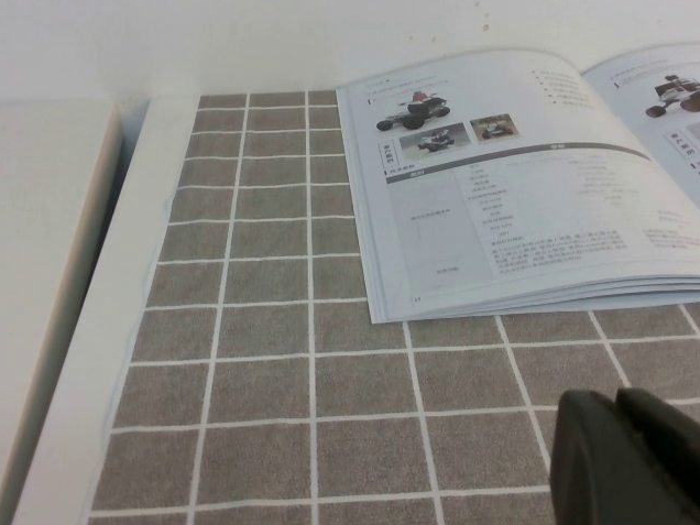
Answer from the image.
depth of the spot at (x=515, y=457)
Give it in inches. approx. 11.1 inches
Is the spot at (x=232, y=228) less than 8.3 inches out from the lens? nope
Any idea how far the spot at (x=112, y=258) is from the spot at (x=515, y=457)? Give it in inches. approx. 9.9 inches
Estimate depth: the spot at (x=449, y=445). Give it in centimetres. approx. 28.8 centimetres
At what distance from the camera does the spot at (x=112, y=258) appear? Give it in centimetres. approx. 39.1 centimetres
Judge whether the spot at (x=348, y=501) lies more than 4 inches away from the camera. yep
